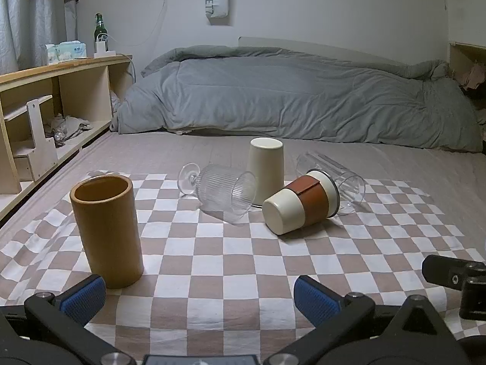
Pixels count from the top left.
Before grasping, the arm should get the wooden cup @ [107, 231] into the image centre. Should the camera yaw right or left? left
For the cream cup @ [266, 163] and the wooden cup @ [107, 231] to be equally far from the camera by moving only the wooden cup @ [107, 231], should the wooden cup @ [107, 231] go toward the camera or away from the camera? away from the camera
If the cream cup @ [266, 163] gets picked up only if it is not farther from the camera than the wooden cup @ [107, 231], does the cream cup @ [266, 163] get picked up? no
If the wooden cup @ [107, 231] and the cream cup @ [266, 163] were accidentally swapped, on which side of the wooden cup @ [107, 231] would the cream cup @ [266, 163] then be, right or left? left
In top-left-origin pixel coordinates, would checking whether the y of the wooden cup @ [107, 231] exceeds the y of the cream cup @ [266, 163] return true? yes
